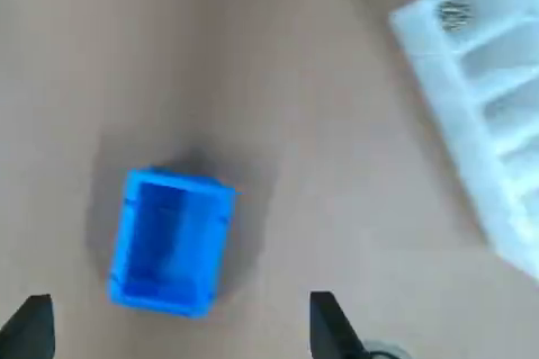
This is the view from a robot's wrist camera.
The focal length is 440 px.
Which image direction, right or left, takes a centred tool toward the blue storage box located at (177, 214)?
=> left
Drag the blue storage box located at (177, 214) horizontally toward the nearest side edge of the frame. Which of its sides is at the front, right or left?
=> left
